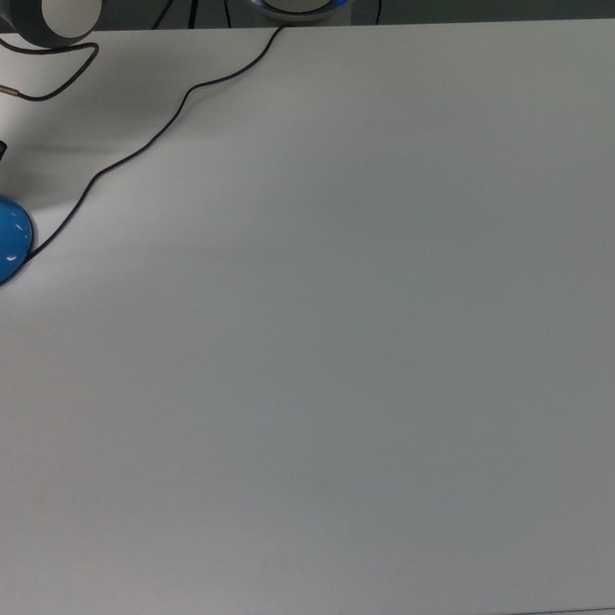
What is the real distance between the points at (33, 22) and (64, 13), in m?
0.030
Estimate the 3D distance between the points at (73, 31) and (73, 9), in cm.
2.3
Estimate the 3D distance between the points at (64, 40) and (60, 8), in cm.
3.7
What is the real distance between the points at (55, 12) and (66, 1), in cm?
1.4
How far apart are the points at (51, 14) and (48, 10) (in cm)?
0.5
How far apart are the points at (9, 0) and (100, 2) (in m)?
0.083
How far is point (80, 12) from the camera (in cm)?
73.3
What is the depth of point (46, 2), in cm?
70.9
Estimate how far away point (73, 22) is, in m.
0.733
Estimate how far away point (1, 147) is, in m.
0.864
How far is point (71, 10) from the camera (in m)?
0.725
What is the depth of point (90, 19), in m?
0.748
